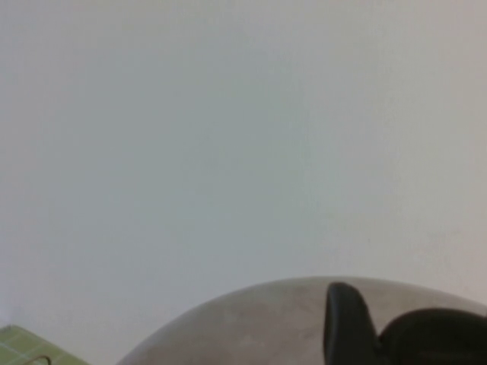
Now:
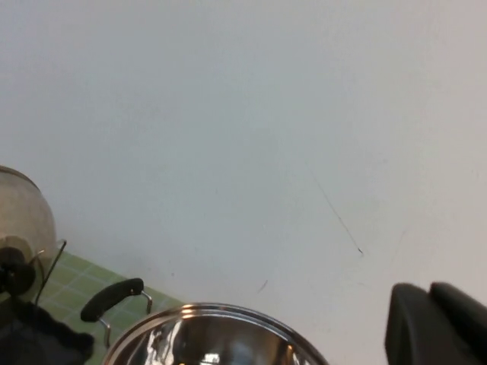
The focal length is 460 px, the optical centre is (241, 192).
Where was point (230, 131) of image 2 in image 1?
[341, 250]
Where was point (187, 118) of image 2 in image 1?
[280, 234]
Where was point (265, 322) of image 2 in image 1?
out of view
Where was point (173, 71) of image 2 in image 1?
[259, 176]
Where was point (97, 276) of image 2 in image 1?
out of view
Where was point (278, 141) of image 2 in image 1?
[414, 261]
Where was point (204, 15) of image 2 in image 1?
[299, 104]
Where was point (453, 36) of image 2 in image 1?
out of view
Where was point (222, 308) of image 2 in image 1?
out of view
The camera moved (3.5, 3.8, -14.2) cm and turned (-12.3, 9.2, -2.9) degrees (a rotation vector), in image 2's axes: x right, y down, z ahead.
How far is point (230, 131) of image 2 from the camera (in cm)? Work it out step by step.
Match in image 1: (341, 250)
Lens distortion: small
Without the rotation = (341, 250) rotated by (12.3, -9.2, 2.9) degrees = (265, 154)
Parallax in x = 265 − 230 = 35 px
Pixels from centre = 265 − 241 = 24 px
Depth = (focal length × move right − pixels from centre × move ahead) ÷ parallax = (460 × 3.5 − 24 × (-14.2)) ÷ 35 = (1610 − (-340.8)) ÷ 35 = 1950.8 ÷ 35 = 55.7 cm
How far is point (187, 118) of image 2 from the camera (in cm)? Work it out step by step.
Match in image 1: (280, 234)
Lens distortion: small
Without the rotation = (280, 234) rotated by (12.3, -9.2, 2.9) degrees = (206, 135)
Parallax in x = 206 − 187 = 19 px
Pixels from centre = 206 − 241 = -35 px
Depth = (focal length × move right − pixels from centre × move ahead) ÷ parallax = (460 × 3.5 − (-35) × (-14.2)) ÷ 19 = (1610 − 497) ÷ 19 = 1113 ÷ 19 = 58.6 cm
